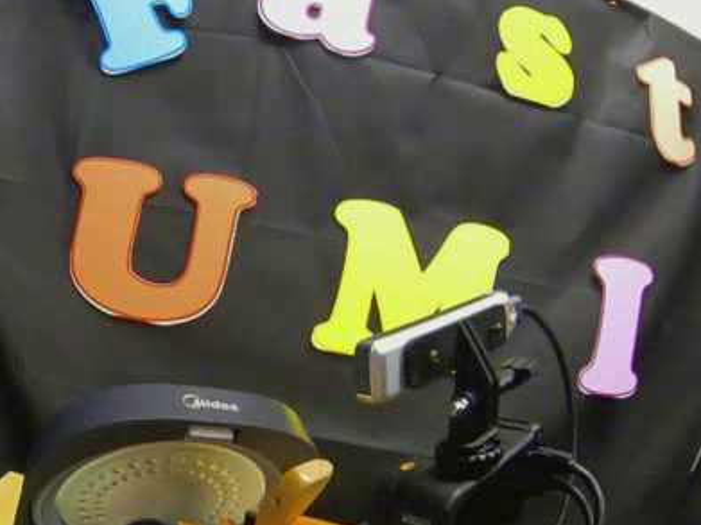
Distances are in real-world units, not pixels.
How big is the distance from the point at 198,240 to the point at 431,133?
494 millimetres

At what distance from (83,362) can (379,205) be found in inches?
23.68

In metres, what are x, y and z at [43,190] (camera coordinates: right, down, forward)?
(-0.522, -0.150, 0.881)

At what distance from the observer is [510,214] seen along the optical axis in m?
1.083

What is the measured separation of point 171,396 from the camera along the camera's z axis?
33.1 centimetres

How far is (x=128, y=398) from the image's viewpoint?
1.056 feet

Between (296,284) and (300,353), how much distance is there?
0.131 metres

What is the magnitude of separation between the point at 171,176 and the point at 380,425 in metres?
0.604

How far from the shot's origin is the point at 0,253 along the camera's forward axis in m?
0.839

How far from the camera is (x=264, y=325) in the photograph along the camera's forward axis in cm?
94.6

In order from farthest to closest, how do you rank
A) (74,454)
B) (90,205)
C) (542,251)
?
(542,251)
(90,205)
(74,454)

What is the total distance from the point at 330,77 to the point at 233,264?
43.1 centimetres

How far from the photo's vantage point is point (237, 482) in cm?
39.0

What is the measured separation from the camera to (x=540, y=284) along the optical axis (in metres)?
1.093

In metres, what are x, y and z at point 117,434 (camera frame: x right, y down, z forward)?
(-0.133, 0.119, 0.307)

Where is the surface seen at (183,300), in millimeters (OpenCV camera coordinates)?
(-278, 72, 923)

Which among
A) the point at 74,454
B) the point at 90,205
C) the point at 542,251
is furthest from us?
the point at 542,251

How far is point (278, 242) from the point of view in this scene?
971 mm

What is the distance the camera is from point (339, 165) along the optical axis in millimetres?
1013

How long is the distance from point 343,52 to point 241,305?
562 millimetres

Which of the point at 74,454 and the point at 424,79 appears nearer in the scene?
the point at 74,454

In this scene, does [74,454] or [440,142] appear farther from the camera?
[440,142]
